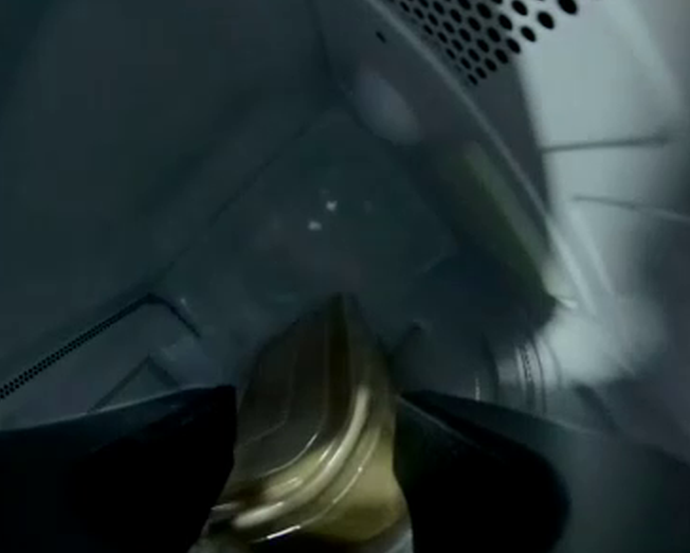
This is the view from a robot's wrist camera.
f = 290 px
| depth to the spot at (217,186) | 0.212 meters |
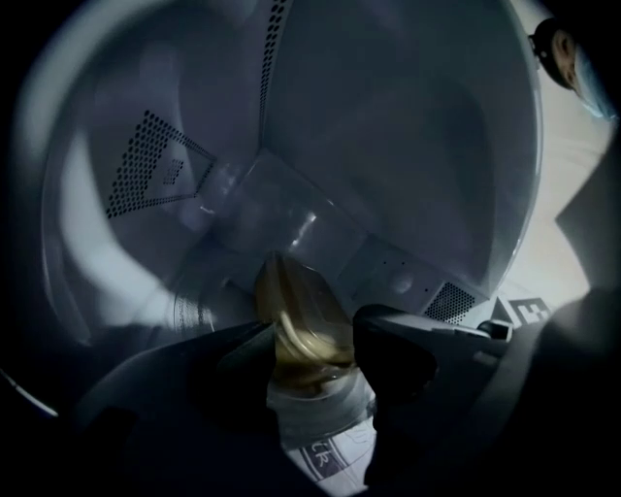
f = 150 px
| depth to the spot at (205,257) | 0.168 meters |
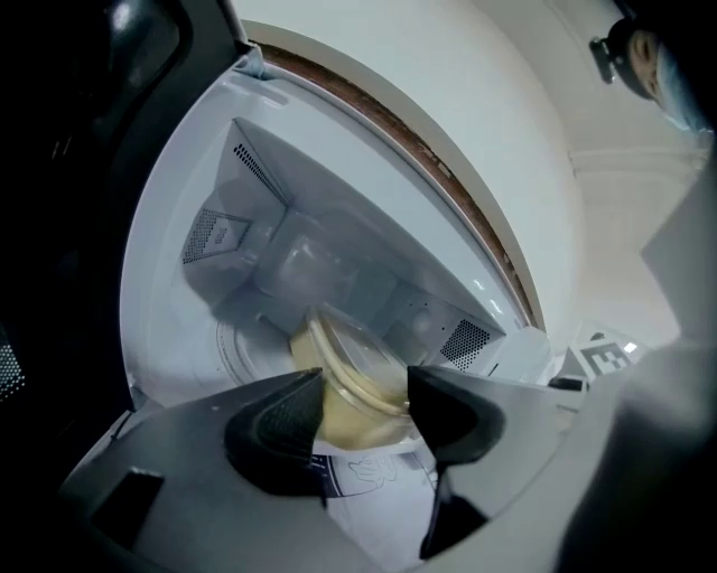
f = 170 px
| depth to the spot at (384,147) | 0.069 meters |
